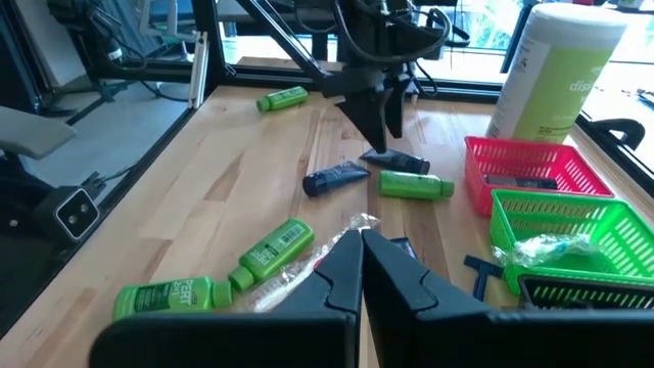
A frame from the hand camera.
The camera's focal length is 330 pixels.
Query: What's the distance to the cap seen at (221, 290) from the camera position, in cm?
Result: Somewhere near 30.2 cm.
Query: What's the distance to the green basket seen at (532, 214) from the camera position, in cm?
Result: Somewhere near 38.6 cm.
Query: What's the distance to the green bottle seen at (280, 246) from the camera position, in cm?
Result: Somewhere near 34.1 cm.
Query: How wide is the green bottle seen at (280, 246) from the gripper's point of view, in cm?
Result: I'd estimate 3.3 cm.
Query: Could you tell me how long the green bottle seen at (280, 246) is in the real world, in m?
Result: I make the green bottle seen at (280, 246) about 0.096 m.
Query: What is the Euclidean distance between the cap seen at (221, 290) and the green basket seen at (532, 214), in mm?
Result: About 352 mm, straight-line.
